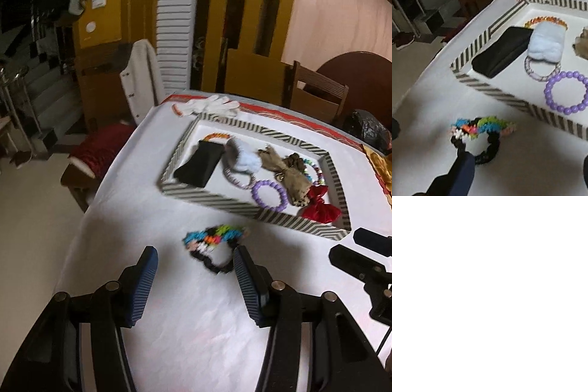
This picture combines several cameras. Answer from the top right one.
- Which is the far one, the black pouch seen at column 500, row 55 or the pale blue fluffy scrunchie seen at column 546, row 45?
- The black pouch
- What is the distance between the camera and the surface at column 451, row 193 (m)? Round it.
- Roughly 0.08 metres
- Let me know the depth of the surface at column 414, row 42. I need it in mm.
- Roughly 2223 millimetres
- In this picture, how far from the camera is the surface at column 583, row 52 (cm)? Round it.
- Roughly 29 centimetres
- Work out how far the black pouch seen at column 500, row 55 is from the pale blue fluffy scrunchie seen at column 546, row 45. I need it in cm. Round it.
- Roughly 7 centimetres
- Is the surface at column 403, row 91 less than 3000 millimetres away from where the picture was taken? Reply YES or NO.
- YES
